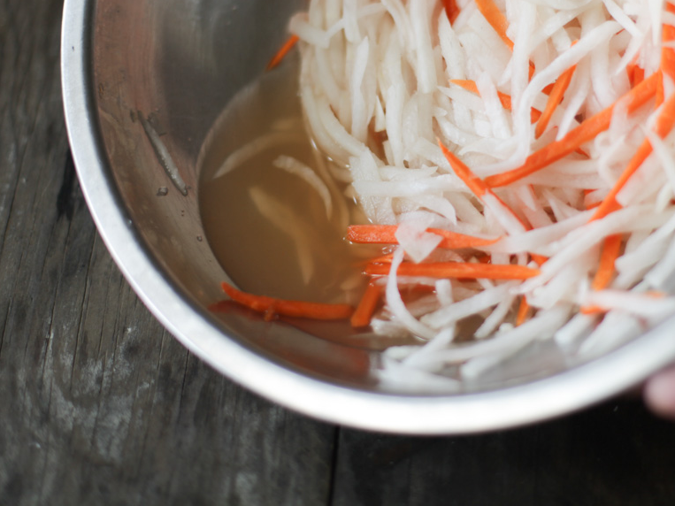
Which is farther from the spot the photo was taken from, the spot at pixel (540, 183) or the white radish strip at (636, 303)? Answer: spot at pixel (540, 183)
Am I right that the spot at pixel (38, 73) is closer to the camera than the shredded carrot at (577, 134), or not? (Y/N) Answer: N
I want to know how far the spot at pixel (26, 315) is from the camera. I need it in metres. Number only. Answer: 0.325
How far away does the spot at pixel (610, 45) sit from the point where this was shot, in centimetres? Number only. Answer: 30.0
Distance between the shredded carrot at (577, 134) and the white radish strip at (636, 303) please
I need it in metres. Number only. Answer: 0.061
